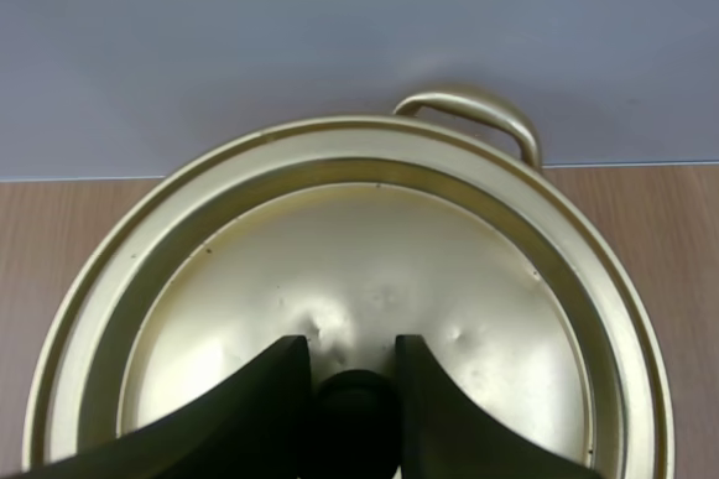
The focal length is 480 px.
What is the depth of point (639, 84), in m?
0.165
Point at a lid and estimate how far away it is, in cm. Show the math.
Pixel: (350, 232)
Opposite edges: (87, 262), (647, 319)
Apparent size = sqrt((647 - 87)**2 + (319 - 262)**2) = 563 px
Physical size ~ 15.5 cm
Depth = focal length * physical size / apparent size = 480 * 15.5 / 563 = 13.2 cm
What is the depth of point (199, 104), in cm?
17.5
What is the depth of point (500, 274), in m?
0.142
